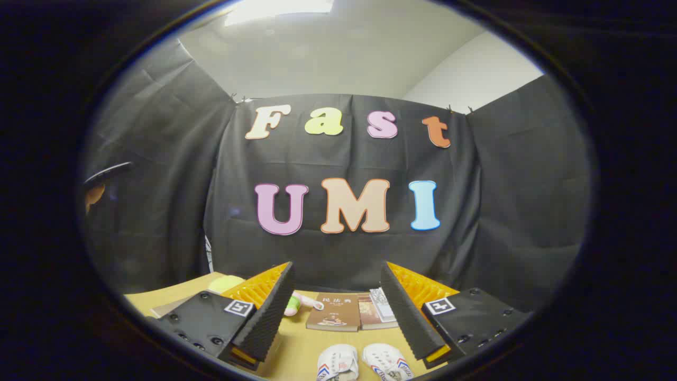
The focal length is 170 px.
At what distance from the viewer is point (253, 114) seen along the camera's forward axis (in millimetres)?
1080

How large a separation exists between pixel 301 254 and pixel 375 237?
40.7cm

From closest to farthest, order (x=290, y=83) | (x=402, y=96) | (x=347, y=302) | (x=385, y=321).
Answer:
(x=385, y=321) → (x=347, y=302) → (x=290, y=83) → (x=402, y=96)

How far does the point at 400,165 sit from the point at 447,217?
451 mm

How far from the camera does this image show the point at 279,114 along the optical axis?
1076 mm

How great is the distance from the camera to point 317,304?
510 millimetres

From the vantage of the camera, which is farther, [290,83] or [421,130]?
[290,83]

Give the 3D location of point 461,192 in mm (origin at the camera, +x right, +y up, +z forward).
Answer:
(727, 31, 885)

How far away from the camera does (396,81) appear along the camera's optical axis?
2.307m

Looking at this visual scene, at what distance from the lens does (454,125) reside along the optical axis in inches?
40.69

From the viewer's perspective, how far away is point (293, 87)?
2127mm

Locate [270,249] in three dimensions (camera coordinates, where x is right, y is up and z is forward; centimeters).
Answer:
(-40.0, -33.0, 85.8)

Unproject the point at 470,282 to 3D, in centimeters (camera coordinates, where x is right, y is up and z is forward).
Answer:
(77.9, -59.5, 71.2)

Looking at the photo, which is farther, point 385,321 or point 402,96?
point 402,96

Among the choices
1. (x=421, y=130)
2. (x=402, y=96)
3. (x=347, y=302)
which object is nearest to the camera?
(x=347, y=302)

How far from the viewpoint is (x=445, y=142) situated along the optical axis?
100.6 cm

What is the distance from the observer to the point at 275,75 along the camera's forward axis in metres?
1.785

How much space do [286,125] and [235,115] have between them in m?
0.505

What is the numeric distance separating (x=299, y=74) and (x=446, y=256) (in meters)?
3.023

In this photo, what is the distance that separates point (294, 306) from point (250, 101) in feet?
5.341

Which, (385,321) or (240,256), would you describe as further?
(240,256)

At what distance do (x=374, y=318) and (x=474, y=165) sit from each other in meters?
1.190

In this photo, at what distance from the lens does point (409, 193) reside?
93.3cm
